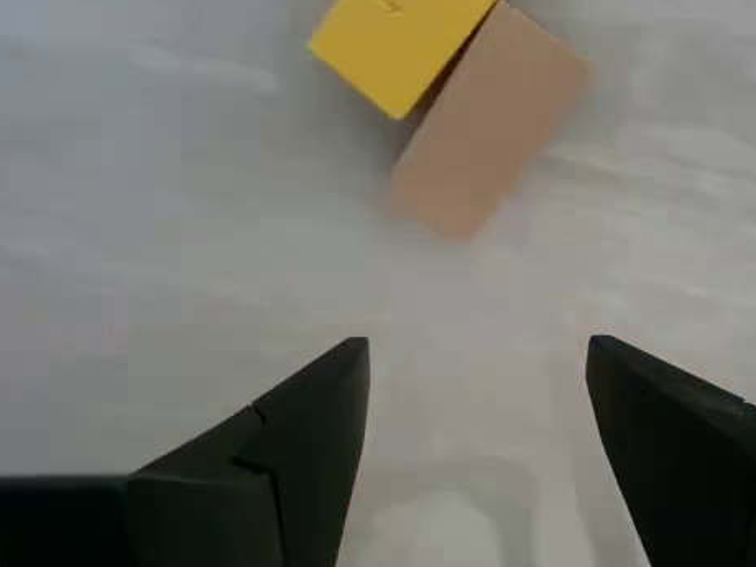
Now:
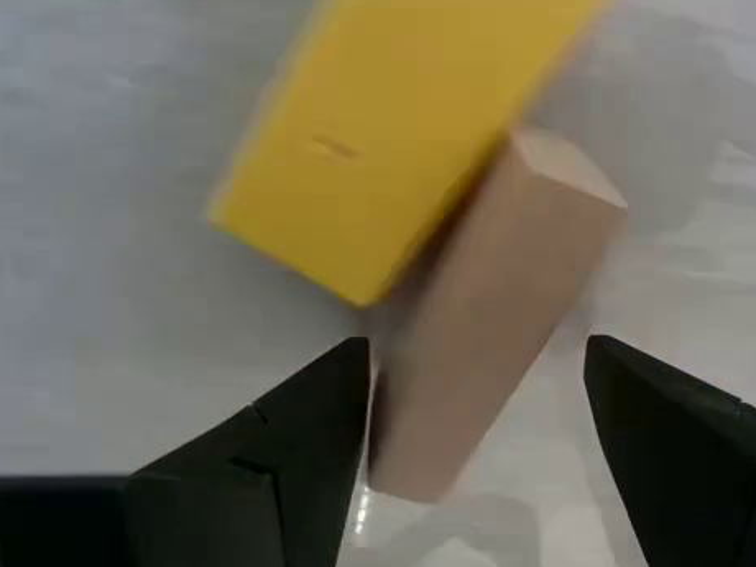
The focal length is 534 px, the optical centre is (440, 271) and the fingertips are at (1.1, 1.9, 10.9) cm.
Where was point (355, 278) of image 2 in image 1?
[395, 97]
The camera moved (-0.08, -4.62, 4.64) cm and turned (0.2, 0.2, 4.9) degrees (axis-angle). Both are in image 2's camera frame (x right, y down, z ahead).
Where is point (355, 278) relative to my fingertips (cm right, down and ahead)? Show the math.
Match in image 1: (395, 97)
Lens distortion: small
With the camera's turn undone = (395, 97) rotated by (-0.2, -0.2, -4.9) degrees = (379, 104)
Disparity in y = 104 − 278 = -174 px
Pixels from centre = 104 − 271 = -167 px
Depth = (focal length × move down − pixels from centre × move ahead) / disparity = (534 × (-4.62) − (-167) × 4.64) / (-174) = (-2467.08 − (-774.88)) / (-174) = -1692.2 / (-174) = 9.7 cm
Right of the camera = (x − centre x) × depth / focal length = (355 − 440) × 9.7 / 534 = -1.5 cm
Down from the camera = (y − centre y) × depth / focal length = (278 − 271) × 9.7 / 534 = 0.1 cm
Offset = (right, down, depth) − fingertips = (-1.5, 0.1, 9.7) − (1.1, 1.9, 10.9) = (-2.6, -1.8, -1.2) cm
If I closed now, would that point be between the fingertips? no
